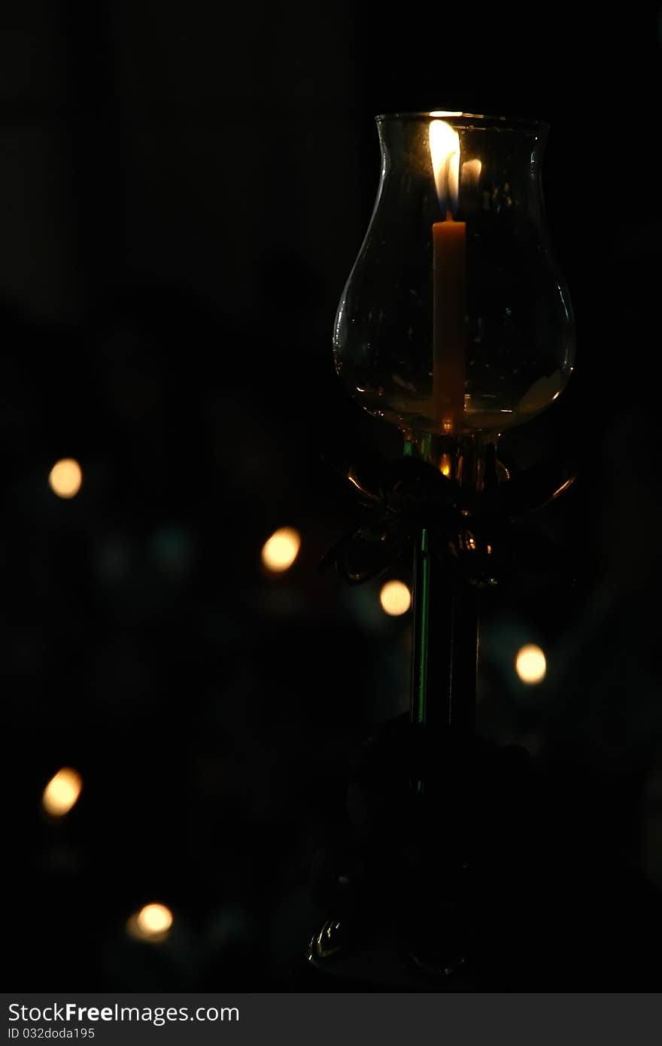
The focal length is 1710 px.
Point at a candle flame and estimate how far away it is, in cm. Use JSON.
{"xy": [444, 162], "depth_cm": 81.5}
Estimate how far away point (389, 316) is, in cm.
84.5
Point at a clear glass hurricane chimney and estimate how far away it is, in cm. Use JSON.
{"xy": [456, 281], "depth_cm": 80.8}
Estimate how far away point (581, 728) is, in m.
1.108
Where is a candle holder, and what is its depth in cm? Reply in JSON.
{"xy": [447, 401], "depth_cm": 82.0}
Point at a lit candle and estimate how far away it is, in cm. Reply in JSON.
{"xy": [449, 282], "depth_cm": 80.8}
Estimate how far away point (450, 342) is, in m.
0.812
